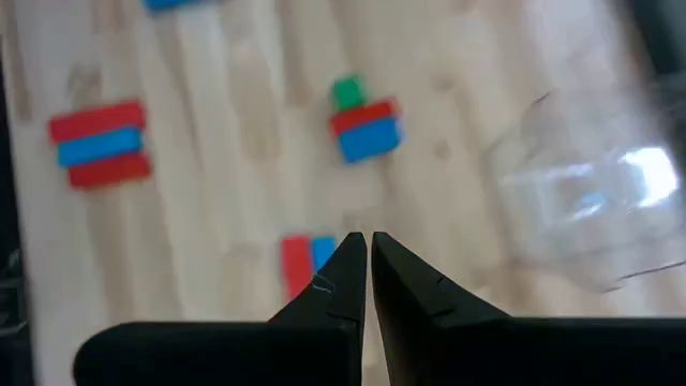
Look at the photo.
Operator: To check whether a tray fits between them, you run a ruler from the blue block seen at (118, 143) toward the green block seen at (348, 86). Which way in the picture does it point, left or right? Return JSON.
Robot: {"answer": "right"}
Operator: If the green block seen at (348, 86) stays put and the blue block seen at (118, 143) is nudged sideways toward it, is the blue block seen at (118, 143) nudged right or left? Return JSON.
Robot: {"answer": "right"}
